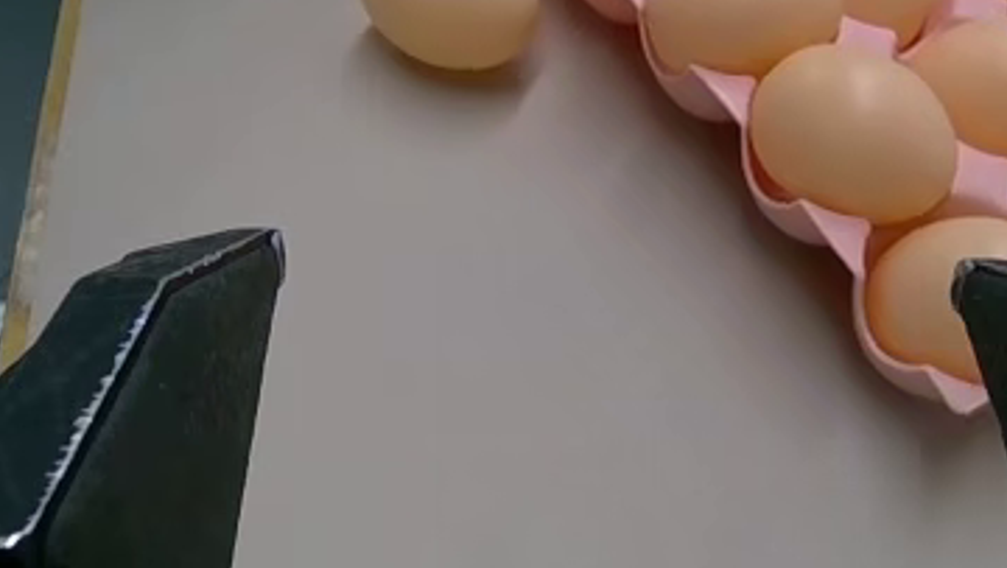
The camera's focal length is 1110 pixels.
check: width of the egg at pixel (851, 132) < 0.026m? no
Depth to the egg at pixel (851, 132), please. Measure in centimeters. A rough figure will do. 24cm
